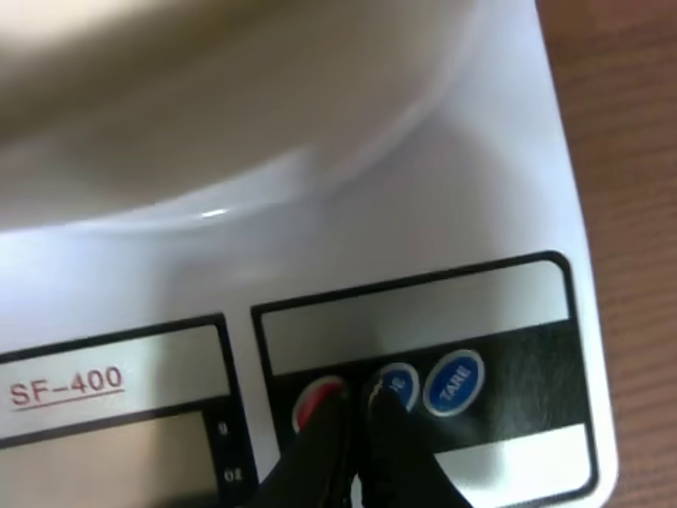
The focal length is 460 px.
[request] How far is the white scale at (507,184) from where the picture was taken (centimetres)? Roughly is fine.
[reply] 9cm.
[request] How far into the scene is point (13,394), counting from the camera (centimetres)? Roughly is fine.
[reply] 10cm.
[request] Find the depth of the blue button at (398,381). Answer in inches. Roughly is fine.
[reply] 4in.
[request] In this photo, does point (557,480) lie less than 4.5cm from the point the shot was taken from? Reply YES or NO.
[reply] NO.
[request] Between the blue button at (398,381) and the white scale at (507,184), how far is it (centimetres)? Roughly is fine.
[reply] 5cm.
